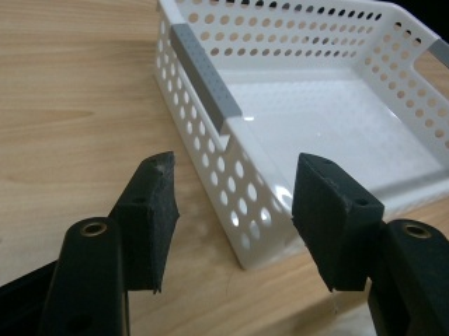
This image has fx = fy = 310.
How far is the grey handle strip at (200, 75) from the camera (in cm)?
16.7
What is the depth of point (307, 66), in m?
0.350
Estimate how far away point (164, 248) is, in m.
0.089
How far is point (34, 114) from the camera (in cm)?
21.3
